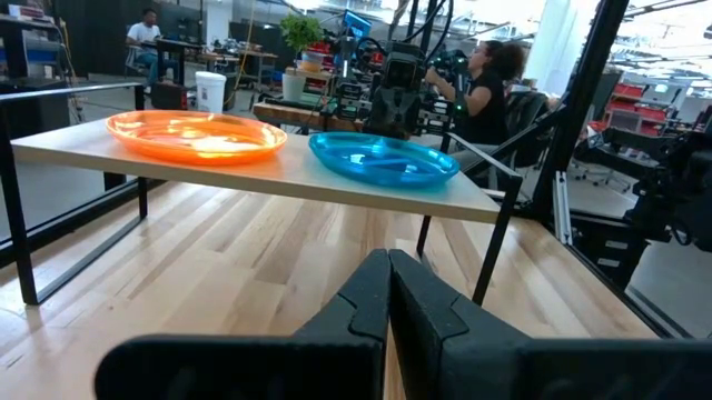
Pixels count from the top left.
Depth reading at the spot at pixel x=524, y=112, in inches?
Approx. 84.0 inches.
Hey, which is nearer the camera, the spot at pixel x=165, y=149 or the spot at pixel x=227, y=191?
The spot at pixel x=165, y=149.
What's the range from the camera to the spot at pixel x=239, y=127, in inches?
Approx. 16.3 inches.
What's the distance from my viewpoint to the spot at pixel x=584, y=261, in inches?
Approx. 24.1 inches.
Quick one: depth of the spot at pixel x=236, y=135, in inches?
Approx. 16.0 inches.
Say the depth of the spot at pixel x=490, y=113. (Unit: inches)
Approx. 74.6 inches.
